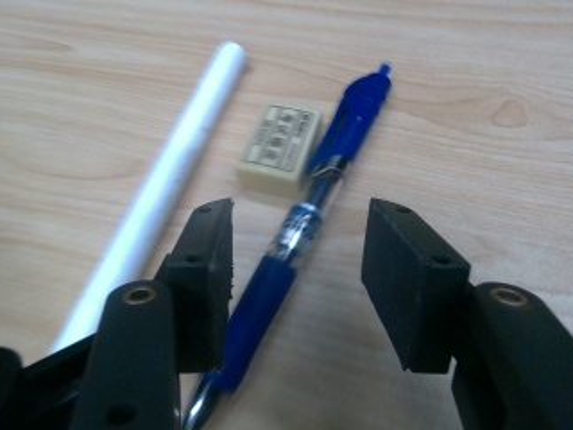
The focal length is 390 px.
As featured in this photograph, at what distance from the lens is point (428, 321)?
0.075 meters

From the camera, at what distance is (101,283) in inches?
4.56

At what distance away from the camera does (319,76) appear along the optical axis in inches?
6.60

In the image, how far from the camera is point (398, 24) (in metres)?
0.181

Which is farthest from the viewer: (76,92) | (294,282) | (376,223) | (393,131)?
(76,92)

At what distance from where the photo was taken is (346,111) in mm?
148

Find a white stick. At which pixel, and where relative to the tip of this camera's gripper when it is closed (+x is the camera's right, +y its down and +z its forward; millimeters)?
(169, 169), offset (-43, -23, 23)

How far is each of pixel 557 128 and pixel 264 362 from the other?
133mm

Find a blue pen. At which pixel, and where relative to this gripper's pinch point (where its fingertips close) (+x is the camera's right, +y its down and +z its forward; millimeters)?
(312,206), offset (7, -9, 15)

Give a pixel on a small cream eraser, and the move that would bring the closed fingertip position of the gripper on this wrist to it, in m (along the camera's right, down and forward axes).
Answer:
(282, 149), offset (-0.003, -0.029, 0.021)

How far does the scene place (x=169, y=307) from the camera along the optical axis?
0.209ft

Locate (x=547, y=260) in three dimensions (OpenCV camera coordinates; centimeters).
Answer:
(7.9, 1.4, 12.3)

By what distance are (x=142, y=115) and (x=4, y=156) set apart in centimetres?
6.1

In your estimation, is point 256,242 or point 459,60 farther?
point 459,60

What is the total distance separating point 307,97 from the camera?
0.531 ft

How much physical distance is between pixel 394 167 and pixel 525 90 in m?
0.064

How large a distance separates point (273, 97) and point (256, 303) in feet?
0.296

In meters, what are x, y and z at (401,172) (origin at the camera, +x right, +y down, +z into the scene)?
(0.041, -0.015, 0.141)

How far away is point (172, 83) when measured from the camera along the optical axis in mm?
172

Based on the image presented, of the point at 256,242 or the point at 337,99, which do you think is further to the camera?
the point at 337,99
